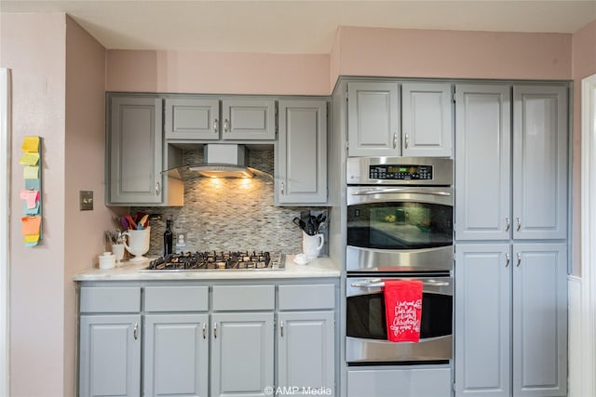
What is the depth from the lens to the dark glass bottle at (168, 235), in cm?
265.0
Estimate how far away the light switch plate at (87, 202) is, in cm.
218.4
